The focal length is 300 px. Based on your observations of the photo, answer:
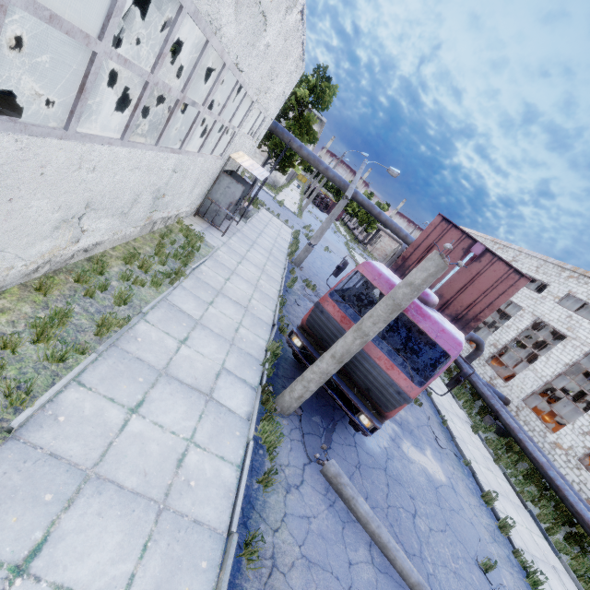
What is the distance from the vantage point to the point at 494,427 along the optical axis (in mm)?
16047

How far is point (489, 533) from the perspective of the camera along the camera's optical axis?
8.39 meters

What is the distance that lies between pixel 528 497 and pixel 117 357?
15.6 metres

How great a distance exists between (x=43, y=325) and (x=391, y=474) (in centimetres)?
815

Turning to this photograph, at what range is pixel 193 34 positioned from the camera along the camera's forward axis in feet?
45.8

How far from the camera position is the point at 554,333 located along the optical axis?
39000 millimetres

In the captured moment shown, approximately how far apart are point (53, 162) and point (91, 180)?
100 centimetres

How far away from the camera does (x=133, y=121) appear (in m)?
5.08

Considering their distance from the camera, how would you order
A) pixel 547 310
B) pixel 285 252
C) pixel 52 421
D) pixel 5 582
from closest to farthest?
pixel 5 582, pixel 52 421, pixel 285 252, pixel 547 310

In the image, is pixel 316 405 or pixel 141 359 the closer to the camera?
pixel 141 359

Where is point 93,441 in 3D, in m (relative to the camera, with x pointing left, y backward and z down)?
(2.70, -3.96, 1.96)

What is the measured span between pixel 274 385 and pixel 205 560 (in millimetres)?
3808

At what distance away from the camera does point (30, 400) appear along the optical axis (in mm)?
3863

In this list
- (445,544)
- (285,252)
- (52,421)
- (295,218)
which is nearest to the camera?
(52,421)

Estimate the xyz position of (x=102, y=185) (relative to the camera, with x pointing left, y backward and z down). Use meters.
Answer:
(3.53, -5.42, -2.01)

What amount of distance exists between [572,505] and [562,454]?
6246 millimetres

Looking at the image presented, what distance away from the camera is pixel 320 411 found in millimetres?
7695

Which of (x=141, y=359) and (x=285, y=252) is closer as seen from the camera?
(x=141, y=359)

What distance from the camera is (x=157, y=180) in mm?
7352

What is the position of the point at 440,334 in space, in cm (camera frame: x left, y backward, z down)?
(-301, -611, 81)

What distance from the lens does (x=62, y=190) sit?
4535 mm

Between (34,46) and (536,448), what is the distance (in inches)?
1141

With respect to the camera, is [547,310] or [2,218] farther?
[547,310]
